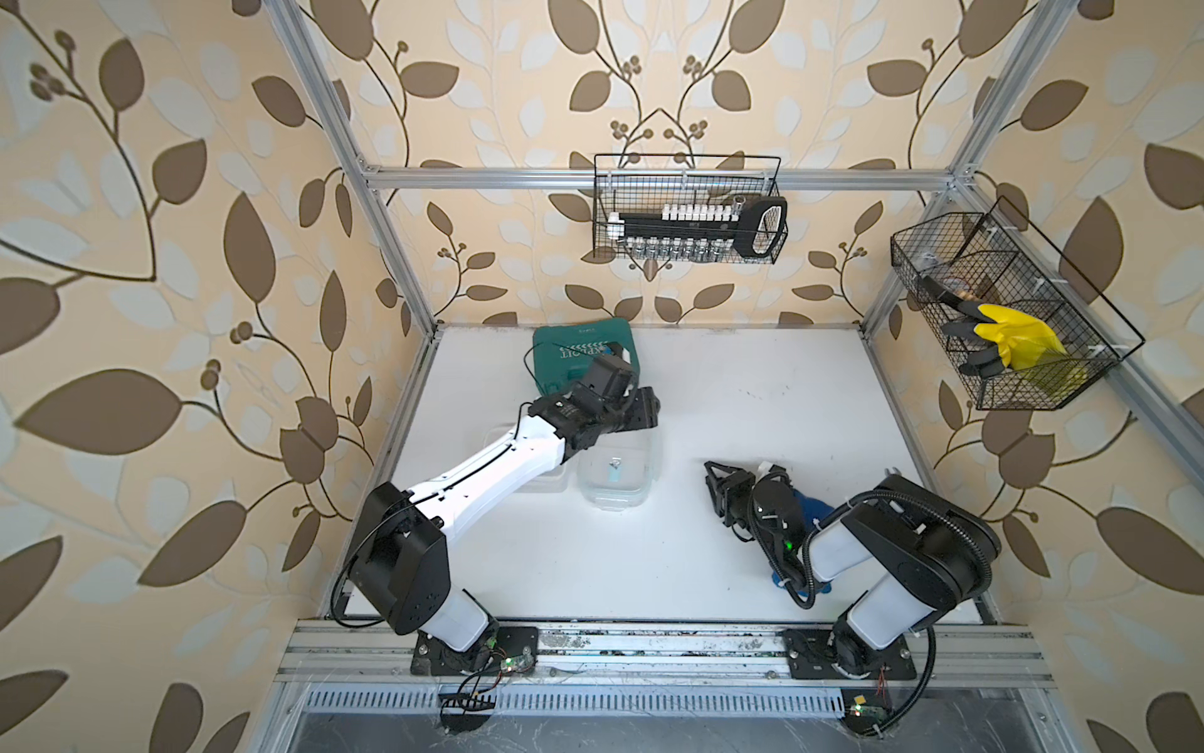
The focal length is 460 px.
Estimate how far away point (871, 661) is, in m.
0.640
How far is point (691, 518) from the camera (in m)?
0.914
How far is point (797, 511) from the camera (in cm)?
69.2
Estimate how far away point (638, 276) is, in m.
1.151
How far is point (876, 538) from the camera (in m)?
0.484
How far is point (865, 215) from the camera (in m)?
1.017
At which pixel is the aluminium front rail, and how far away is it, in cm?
(334, 654), 76.4 cm
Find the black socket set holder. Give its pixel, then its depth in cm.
(682, 233), 86.6 cm
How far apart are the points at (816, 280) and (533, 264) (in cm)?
69.7
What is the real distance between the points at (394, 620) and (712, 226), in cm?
76.2
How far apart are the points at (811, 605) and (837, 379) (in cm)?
65.2
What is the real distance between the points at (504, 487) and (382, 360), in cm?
70.4
